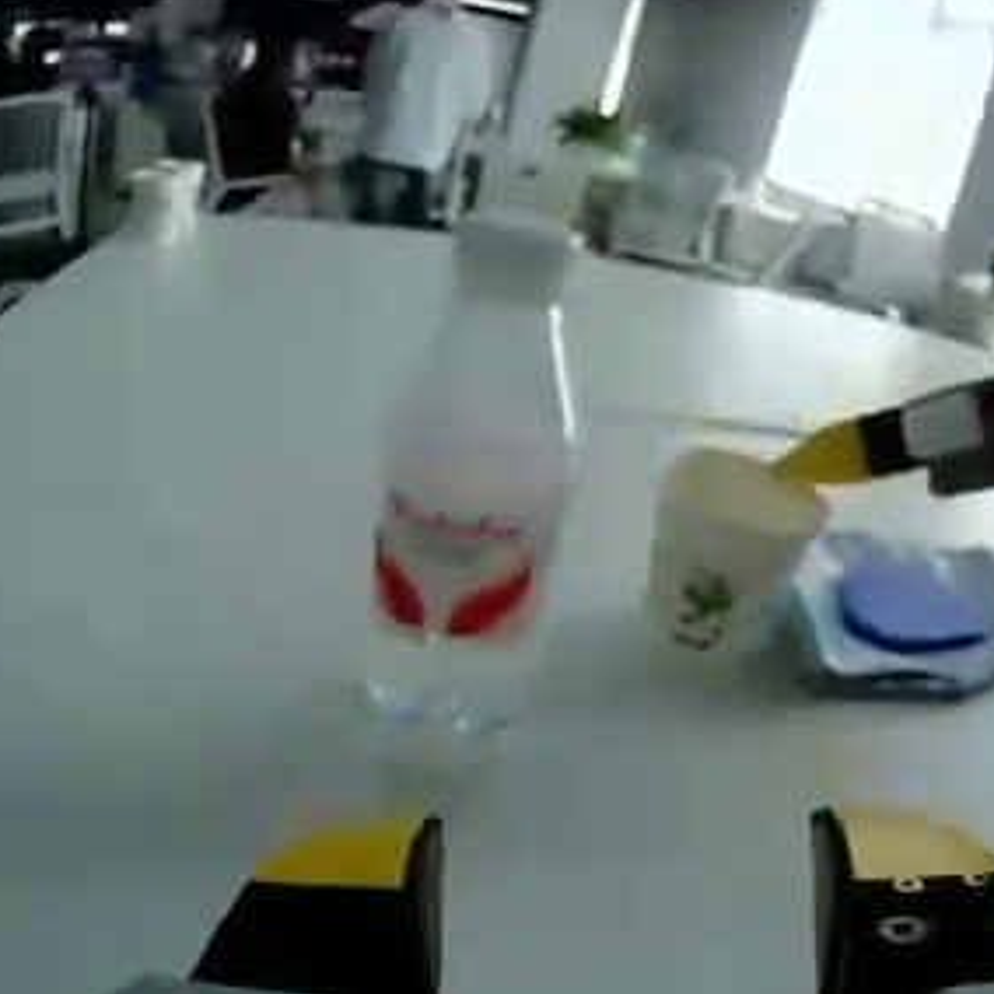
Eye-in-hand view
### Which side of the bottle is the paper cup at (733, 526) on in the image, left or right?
right

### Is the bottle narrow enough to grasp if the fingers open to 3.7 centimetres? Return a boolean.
False

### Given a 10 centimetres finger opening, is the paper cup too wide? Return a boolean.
False

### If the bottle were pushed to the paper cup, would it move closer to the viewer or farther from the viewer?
farther

